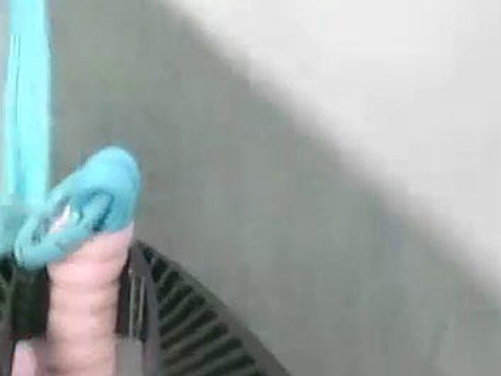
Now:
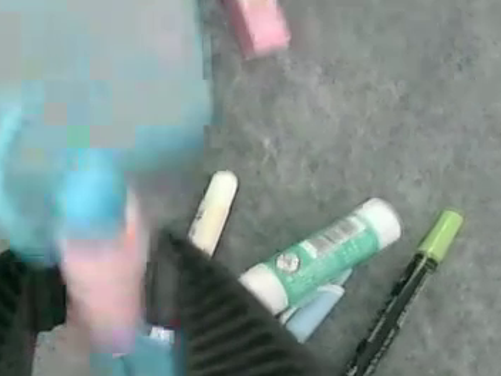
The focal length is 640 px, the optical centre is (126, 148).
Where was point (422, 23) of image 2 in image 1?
hidden
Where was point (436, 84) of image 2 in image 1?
hidden
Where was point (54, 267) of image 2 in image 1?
moved
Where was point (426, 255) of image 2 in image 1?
out of view
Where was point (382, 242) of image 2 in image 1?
out of view
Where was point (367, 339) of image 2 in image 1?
out of view
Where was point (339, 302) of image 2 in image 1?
out of view
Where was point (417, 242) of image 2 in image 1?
out of view
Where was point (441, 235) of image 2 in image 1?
out of view
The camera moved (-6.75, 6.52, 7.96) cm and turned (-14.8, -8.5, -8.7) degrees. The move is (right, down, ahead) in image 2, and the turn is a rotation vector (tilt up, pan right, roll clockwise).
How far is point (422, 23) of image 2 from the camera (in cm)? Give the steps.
Match in image 1: hidden, so can't triangulate
Depth by eye: about 30.6 cm
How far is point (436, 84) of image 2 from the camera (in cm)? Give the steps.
Match in image 1: hidden, so can't triangulate
Depth by eye: about 30.3 cm
